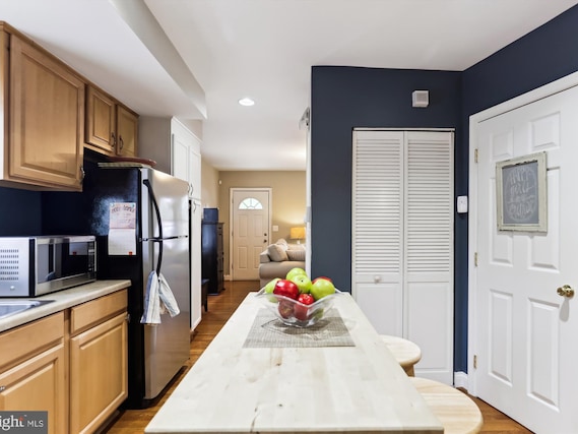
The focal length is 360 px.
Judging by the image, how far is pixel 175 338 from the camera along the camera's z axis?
2.80 metres

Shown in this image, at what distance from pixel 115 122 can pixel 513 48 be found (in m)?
2.80

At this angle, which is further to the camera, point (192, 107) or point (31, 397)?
point (192, 107)

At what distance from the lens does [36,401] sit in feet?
5.18

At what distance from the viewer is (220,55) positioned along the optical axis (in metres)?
2.52

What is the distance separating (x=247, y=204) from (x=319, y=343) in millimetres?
7103

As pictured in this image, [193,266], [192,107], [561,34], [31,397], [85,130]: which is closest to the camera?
[31,397]

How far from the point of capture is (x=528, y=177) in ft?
6.85

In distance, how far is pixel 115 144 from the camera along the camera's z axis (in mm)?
2695

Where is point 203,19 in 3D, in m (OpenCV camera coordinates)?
(-0.49, -1.13, 2.06)

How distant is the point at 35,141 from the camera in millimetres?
1873

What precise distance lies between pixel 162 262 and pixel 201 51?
4.83 feet

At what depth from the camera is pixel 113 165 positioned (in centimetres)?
242

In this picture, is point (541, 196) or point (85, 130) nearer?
point (541, 196)

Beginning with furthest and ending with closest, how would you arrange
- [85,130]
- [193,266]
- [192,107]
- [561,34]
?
1. [193,266]
2. [192,107]
3. [85,130]
4. [561,34]

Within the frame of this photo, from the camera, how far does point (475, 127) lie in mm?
2535

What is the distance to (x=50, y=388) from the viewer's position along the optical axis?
5.49 feet

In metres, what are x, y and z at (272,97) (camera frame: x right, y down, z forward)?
(-0.15, -1.13, 3.36)

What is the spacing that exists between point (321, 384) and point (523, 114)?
2160mm

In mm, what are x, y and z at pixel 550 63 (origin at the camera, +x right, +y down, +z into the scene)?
(1485, -872, 1969)

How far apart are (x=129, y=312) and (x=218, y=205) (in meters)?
5.69

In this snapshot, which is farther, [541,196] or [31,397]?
[541,196]

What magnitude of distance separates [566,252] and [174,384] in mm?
2846
